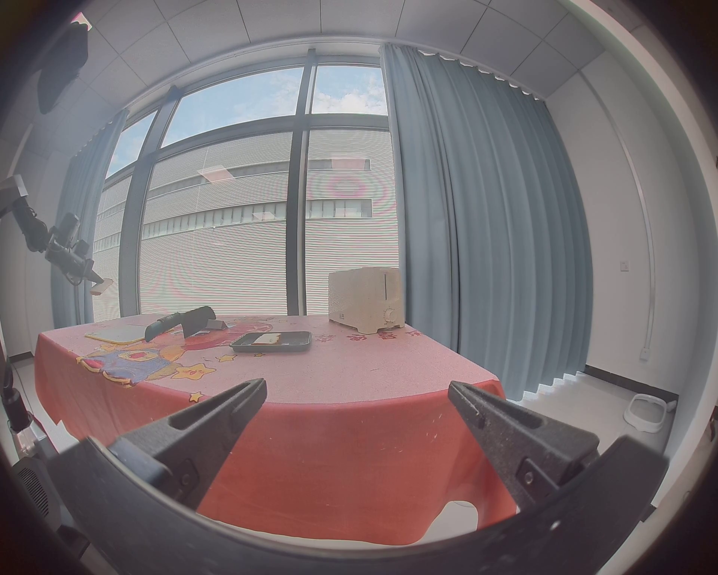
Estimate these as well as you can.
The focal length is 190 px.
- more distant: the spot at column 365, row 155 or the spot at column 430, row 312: the spot at column 365, row 155
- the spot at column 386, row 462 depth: 17 centimeters
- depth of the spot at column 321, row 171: 107 centimeters
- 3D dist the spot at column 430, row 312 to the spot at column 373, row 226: 57 centimeters
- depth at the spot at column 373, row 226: 109 centimeters
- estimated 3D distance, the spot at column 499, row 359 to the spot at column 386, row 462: 124 centimeters
